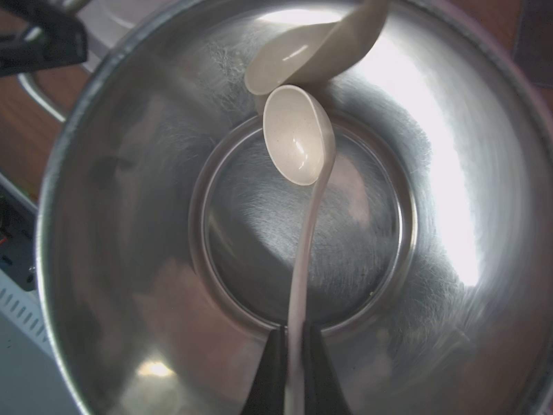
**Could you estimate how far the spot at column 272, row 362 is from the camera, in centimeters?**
7.2

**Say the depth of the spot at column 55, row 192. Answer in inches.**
4.6

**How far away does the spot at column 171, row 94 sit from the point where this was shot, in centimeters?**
15.3

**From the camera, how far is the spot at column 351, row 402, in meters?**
0.192

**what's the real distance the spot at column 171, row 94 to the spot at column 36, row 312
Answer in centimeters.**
36.2

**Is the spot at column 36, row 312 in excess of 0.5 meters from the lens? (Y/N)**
N

